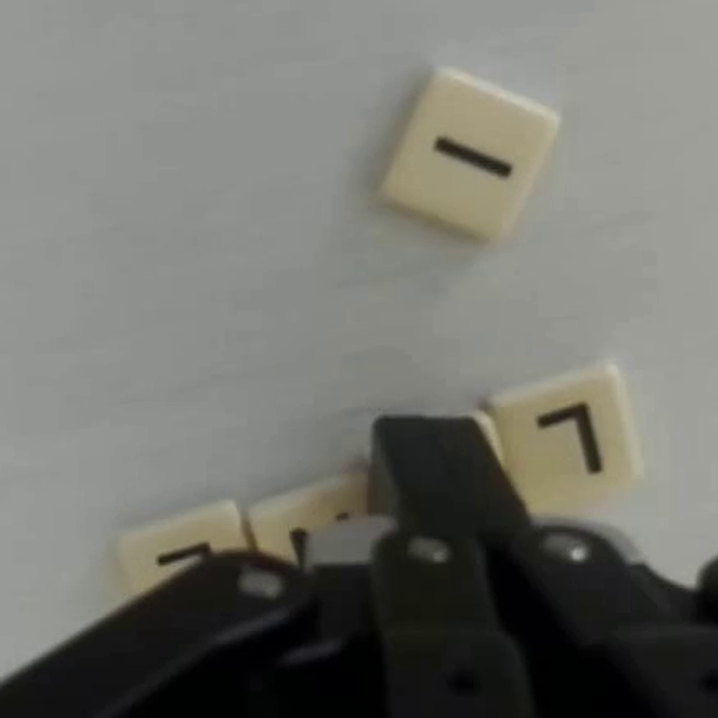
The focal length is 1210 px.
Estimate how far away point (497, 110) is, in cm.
15.8
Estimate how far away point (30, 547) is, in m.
0.178
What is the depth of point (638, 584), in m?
0.122
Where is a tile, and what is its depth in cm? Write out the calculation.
Pixel: (477, 142)
Opposite edges: (442, 225), (499, 88)
Apparent size = √((499 − 442)² + (225 − 88)²) = 148 px
True size ≈ 1.9 cm
Distance = focal length × true size / apparent size = 1210 × 1.9 / 148 = 15.5 cm
